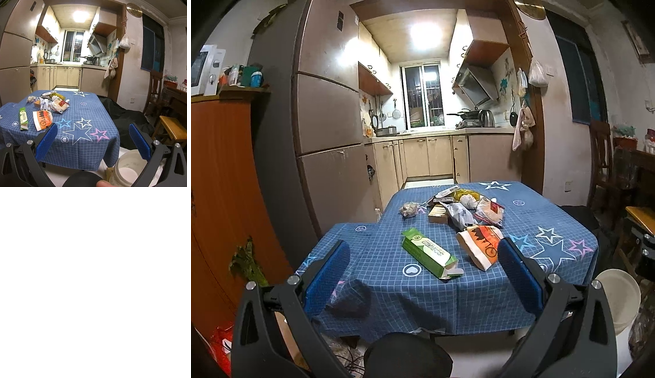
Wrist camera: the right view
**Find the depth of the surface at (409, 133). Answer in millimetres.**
3103 millimetres

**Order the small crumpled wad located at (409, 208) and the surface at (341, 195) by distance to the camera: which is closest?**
the small crumpled wad located at (409, 208)

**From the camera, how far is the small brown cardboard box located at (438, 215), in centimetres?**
49.4 centimetres

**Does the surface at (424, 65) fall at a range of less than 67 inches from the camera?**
no

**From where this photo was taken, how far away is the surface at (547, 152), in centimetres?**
114.1 centimetres

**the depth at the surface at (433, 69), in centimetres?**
296.2 centimetres

